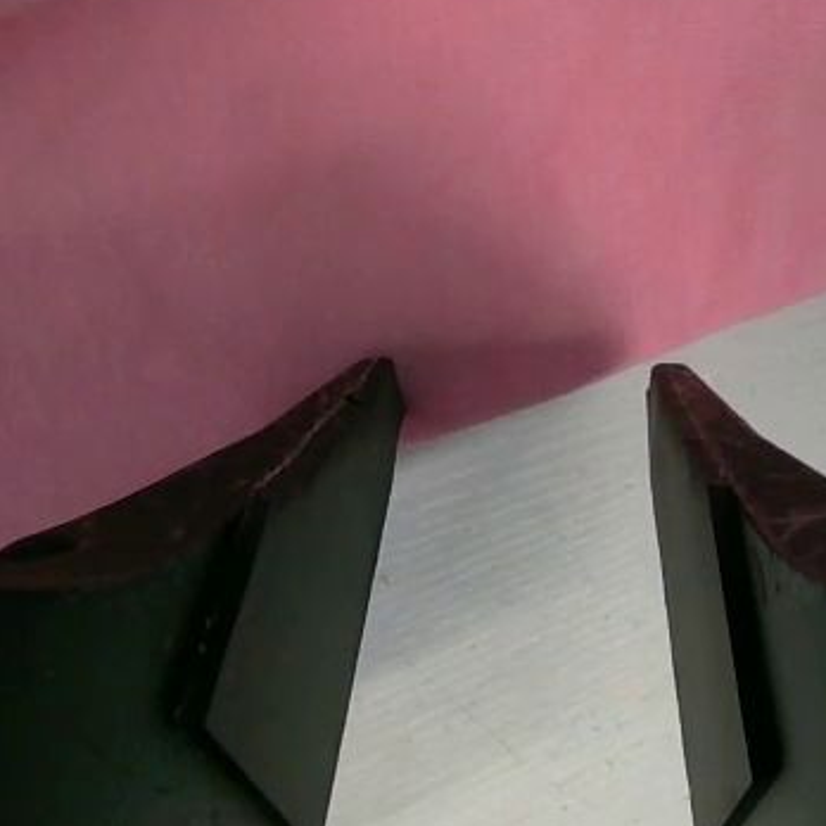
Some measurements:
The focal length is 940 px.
Input: How far must I push the gripper forward so the fingertips line up with the pink cloth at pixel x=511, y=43 in m?
Output: About 0.036 meters
Input: Verify: TCP axis passes within 0.02 meters of the pink cloth.
Output: No
